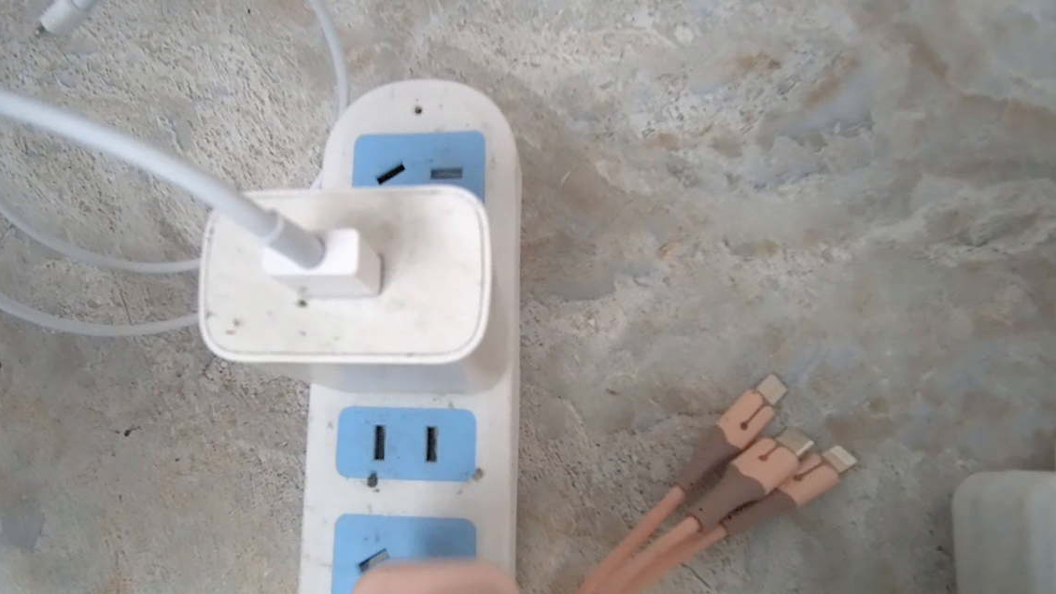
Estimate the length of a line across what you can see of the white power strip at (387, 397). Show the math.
Actual size ≈ 5.1 cm
Edge pixels: (311, 394), (517, 404)
Size in the image = sqrt((517 - 311)^2 + (404 - 394)^2) = 206 px
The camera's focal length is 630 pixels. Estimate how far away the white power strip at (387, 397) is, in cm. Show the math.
Depth = focal length * actual size / size in the image = 630 * 5.1 / 206 = 15.6 cm
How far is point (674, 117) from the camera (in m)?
0.185
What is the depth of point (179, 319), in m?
0.195
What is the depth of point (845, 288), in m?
0.172
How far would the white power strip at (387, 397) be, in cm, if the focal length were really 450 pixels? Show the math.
Depth = focal length * actual size / size in the image = 450 * 5.1 / 206 = 11.1 cm
